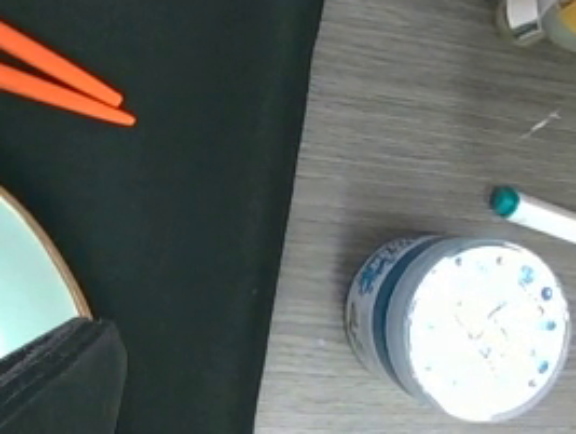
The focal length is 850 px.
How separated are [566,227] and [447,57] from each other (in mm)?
89

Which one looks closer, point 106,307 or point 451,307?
point 451,307

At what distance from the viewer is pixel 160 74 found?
0.323 m

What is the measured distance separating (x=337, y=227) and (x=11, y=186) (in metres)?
0.123

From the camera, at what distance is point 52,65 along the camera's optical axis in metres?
0.314

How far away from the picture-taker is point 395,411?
348mm

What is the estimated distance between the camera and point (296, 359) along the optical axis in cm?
34.0

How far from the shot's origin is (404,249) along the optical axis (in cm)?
31.4

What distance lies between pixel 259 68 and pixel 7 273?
0.387 feet

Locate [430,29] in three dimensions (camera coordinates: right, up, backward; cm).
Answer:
(6.0, 7.9, -35.4)

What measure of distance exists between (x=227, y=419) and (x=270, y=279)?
55 mm

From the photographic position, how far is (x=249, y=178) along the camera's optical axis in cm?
32.9

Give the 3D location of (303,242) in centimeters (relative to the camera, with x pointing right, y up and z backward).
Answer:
(0.7, -1.0, -34.1)

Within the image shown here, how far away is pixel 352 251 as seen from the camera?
345mm

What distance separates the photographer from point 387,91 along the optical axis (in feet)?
1.147

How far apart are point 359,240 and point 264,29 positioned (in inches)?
3.61

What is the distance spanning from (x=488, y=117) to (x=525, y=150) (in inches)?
0.87

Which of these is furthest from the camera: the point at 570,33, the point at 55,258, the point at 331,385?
the point at 331,385

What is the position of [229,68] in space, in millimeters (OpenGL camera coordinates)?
(-21, 56, -328)

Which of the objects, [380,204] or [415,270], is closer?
[415,270]

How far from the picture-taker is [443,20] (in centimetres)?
35.5

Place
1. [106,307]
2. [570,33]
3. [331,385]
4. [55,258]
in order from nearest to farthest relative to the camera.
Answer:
[570,33], [55,258], [106,307], [331,385]

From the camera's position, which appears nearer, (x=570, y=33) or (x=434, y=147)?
(x=570, y=33)
